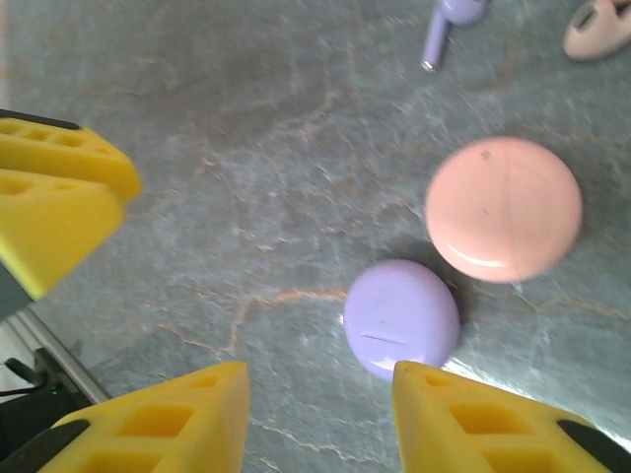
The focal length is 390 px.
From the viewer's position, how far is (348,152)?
18.3 centimetres

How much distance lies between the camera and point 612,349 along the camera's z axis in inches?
4.92

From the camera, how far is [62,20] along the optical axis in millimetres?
379

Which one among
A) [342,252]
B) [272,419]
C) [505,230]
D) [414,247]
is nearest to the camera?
[505,230]

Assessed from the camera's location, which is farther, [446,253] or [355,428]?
[355,428]

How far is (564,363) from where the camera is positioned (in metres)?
0.134

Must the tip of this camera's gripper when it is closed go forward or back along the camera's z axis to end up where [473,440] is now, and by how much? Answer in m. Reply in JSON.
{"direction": "back", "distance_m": 0.036}

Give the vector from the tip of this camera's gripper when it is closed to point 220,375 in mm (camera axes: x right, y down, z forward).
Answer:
(-21, -5, -13)

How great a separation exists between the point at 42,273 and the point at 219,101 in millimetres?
153

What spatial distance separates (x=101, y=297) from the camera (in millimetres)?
372

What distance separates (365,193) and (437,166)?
36mm

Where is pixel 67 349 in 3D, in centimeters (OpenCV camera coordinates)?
(-29.7, 13.7, 45.1)

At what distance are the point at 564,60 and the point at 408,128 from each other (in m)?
0.058

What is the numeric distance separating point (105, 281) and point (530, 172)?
14.43 inches

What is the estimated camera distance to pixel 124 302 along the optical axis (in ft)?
1.119

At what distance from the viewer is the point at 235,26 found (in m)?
0.225

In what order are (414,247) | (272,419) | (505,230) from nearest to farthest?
(505,230)
(414,247)
(272,419)

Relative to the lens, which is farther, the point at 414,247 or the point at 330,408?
the point at 330,408

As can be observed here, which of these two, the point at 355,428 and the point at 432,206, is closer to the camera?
the point at 432,206

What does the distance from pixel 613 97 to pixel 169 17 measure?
267 millimetres

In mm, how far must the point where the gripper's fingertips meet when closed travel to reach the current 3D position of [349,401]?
113

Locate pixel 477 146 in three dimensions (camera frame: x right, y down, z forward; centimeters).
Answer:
(5.3, -2.9, 12.8)

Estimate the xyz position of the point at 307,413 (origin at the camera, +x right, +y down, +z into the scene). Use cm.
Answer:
(-0.7, 10.0, 21.2)

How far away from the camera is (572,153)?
5.04 inches

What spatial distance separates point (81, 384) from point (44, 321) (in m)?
0.126

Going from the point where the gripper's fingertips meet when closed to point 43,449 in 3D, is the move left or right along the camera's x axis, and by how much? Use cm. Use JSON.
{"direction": "left", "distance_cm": 4.0}

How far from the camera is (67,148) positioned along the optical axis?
0.146m
